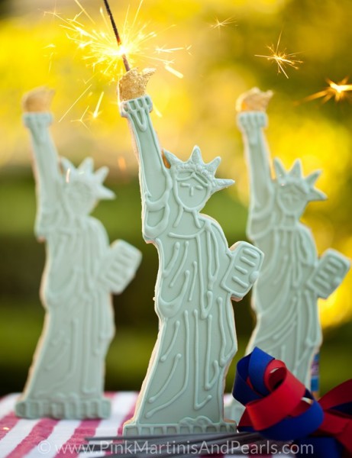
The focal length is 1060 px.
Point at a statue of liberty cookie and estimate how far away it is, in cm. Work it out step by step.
Pixel: (186, 283)
Edge pixels: (150, 72), (198, 430)
Apparent span = √((198 - 150)² + (430 - 72)²) = 361 px
Actual span ≈ 13.8 cm
Distance from the camera = focal length × actual span / apparent span = 1060 × 13.8 / 361 = 40.5 cm
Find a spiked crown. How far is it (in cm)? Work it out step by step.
Pixel: (199, 168)
Edge pixels: (163, 151), (232, 184)
Apparent span = √((232 - 163)² + (184 - 151)²) = 76 px
Actual span ≈ 2.9 cm
Distance from the camera = focal length × actual span / apparent span = 1060 × 2.9 / 76 = 40.4 cm
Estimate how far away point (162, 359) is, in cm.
40.3
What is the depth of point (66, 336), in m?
0.48
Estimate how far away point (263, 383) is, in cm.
38.2
